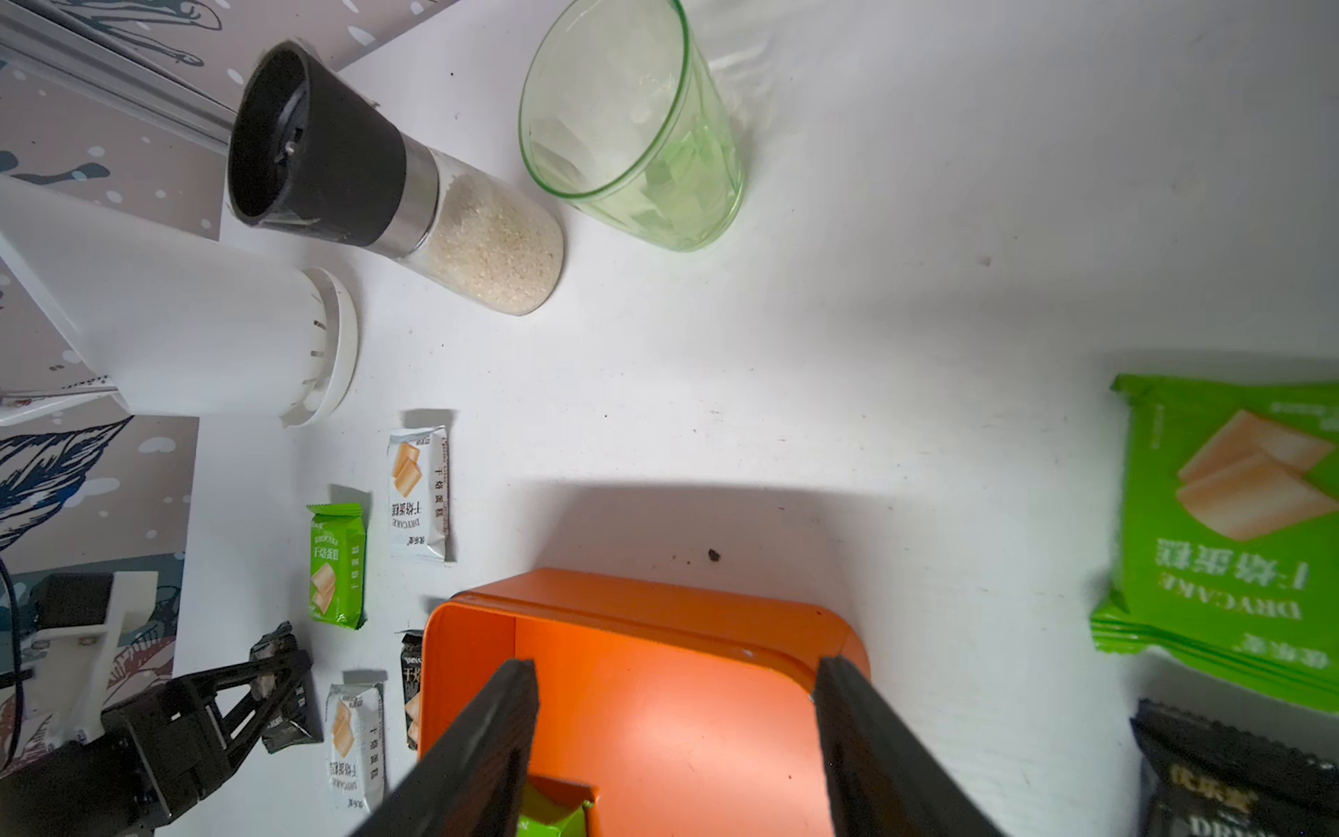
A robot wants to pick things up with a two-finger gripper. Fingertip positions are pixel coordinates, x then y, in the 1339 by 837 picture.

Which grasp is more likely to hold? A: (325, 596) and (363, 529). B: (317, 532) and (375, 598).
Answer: B

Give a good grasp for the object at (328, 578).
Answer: [[338, 630], [342, 495]]

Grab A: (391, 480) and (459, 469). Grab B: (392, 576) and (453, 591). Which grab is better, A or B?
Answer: A

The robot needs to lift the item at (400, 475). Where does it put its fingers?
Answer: [[385, 497], [467, 476]]

